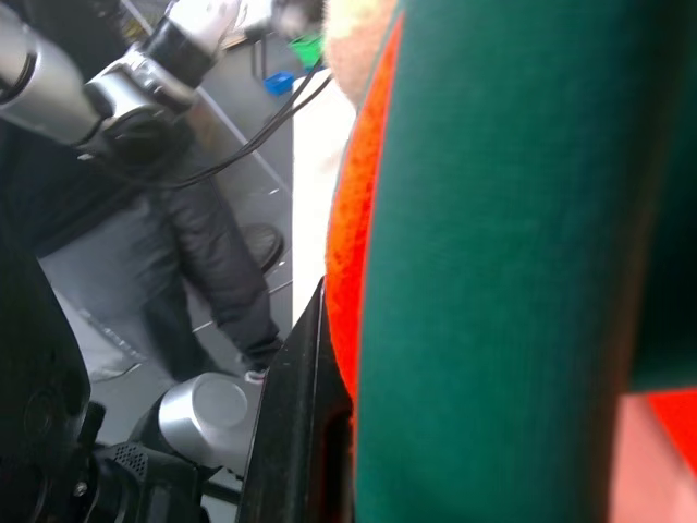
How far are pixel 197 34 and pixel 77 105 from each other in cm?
11.1

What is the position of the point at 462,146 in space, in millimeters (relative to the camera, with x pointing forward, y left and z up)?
(46, -13, 12)

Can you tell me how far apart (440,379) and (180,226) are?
749 millimetres

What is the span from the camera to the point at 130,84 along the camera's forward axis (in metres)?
0.35

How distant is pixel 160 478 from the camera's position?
1.057 ft

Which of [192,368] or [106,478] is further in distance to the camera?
[192,368]

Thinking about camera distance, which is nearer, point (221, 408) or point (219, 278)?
point (221, 408)

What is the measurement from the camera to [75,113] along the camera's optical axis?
0.33 metres

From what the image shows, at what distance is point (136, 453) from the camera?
1.060 feet

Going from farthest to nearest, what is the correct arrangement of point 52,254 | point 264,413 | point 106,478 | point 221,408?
1. point 52,254
2. point 221,408
3. point 106,478
4. point 264,413

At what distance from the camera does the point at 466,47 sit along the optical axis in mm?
45

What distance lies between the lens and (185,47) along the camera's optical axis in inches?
13.95

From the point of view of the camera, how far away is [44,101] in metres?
0.31

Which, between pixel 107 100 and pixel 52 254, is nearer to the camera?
pixel 107 100

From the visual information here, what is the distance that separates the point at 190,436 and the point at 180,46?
0.33 m

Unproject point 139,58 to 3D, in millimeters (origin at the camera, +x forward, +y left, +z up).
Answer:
(348, 166, 166)

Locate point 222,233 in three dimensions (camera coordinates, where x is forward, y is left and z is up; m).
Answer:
(0.803, 0.224, 0.051)

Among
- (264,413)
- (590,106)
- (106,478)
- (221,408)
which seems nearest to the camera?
(590,106)

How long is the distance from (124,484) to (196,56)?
0.34 metres

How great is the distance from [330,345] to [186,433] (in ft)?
1.18

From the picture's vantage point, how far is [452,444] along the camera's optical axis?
0.153 feet

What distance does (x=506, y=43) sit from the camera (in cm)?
4.4

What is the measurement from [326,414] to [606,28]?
2.24 inches
